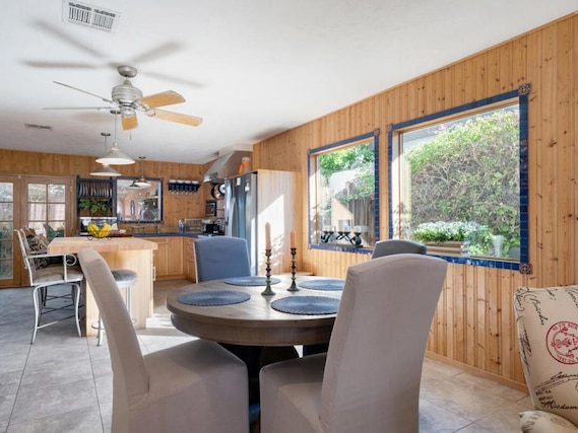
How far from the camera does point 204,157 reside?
7.32m

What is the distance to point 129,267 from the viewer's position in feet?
13.0

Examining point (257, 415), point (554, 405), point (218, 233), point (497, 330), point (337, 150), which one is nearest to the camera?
point (554, 405)

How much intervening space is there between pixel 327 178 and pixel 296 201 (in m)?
0.57

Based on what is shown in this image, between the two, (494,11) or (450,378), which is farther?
(450,378)

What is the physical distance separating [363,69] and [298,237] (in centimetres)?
246

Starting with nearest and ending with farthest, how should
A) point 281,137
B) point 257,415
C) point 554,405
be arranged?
point 554,405 < point 257,415 < point 281,137

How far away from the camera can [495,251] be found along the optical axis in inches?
110

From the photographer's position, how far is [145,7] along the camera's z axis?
7.06 ft

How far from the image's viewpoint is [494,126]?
2824 millimetres

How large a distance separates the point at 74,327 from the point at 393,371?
387 centimetres

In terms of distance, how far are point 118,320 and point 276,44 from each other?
7.03 feet

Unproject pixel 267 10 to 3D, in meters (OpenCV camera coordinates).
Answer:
(-0.13, -1.27, 2.20)

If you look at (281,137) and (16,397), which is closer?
(16,397)

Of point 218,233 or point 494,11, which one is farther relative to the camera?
point 218,233

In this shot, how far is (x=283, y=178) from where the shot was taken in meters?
4.80

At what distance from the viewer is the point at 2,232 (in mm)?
6320

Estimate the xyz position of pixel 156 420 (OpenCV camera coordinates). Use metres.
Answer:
(-0.56, 0.87, 1.53)

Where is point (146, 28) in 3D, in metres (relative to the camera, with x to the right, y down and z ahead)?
(-0.95, -1.25, 2.38)

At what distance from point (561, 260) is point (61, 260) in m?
4.90

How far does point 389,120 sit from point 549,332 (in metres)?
2.64

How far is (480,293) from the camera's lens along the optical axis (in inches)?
109

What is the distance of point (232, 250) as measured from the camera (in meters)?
2.94
